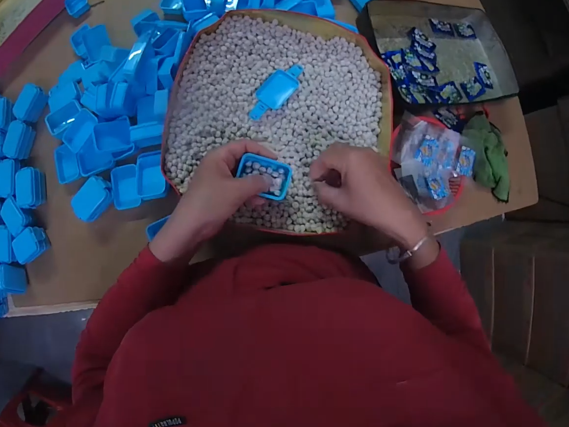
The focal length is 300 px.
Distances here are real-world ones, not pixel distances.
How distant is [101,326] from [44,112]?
1.213ft

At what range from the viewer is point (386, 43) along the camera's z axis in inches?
16.91

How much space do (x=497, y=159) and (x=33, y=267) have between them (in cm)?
82.0

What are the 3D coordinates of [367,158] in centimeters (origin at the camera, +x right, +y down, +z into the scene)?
(8.7, -5.7, 30.7)

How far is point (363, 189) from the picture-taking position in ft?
0.975

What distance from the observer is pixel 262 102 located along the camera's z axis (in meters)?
0.390

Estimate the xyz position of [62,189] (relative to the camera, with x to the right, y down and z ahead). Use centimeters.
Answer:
(-35.1, -3.7, 38.1)

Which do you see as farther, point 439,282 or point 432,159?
point 432,159

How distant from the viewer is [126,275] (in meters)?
0.285

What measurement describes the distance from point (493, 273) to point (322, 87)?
1131 millimetres

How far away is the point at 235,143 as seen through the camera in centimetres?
31.7

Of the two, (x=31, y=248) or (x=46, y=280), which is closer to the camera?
(x=31, y=248)

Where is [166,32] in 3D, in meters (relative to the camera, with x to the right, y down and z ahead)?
(-0.169, -0.258, 0.350)

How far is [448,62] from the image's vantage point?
0.436 m

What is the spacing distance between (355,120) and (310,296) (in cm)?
25.5

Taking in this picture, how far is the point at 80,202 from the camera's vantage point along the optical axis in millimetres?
342

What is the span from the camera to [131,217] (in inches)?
15.59

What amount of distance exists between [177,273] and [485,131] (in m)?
0.523

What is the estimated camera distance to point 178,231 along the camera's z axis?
0.931 feet

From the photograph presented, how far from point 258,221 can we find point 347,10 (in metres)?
0.382
